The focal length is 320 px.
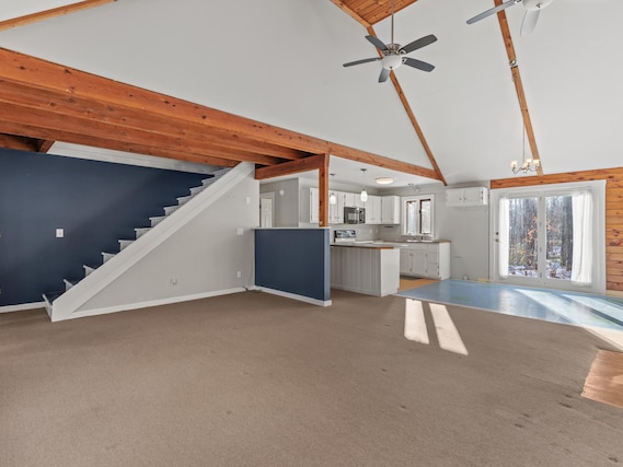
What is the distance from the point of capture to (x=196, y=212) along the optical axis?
5.75m

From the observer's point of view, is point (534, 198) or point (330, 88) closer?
point (330, 88)

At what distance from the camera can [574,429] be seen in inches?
77.7

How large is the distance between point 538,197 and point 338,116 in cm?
498

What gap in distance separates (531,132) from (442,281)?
11.8ft

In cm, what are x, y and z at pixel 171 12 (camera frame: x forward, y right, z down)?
(319, -138, -218)

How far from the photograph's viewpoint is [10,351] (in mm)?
3308

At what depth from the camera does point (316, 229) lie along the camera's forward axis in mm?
5300

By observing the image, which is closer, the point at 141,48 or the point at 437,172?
the point at 141,48

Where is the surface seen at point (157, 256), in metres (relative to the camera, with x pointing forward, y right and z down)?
(5.31, -2.53, 0.38)

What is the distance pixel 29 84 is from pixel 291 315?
3.74m

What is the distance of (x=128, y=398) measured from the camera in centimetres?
238

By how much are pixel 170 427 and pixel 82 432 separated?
20.1 inches

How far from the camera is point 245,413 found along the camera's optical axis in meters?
2.17

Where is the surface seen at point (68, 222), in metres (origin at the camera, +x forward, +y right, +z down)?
(5.37, -4.01, -0.18)

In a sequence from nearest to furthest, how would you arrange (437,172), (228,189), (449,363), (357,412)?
(357,412) < (449,363) < (228,189) < (437,172)

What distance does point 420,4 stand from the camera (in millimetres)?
4356

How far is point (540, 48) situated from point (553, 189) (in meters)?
3.51

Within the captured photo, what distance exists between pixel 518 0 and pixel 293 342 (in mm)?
4027

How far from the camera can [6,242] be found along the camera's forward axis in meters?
4.90

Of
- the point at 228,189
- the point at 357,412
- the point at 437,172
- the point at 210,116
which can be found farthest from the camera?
the point at 437,172

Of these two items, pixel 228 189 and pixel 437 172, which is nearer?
pixel 228 189

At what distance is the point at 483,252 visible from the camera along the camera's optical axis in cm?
761
